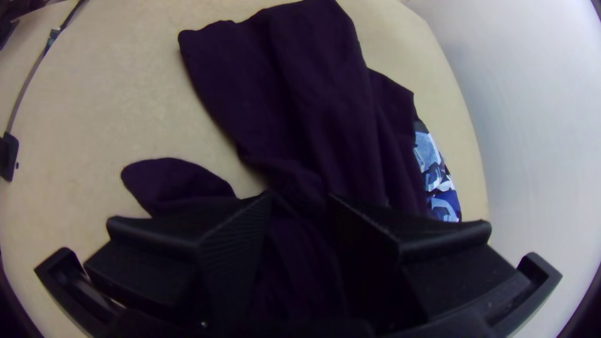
Question: Does the spot at 458,121 appear deeper in the image than the spot at 301,30? Answer in JSON.
Answer: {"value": true}

Question: Where along the depth axis is the spot at 375,40, counting from the camera? In mm, please. Answer in JSON.
Answer: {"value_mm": 313}

Question: Tell me the distance from the camera to the spot at 415,23. In mm, please. Answer in JSON.
Answer: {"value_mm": 468}

Question: What's the distance to the spot at 272,127 from the camera position? In mm, please. Answer in JSON.
Answer: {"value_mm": 163}

Question: Tell me the distance from the camera to the spot at 436,17. In mm, please. Answer in JSON.
Answer: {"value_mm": 620}

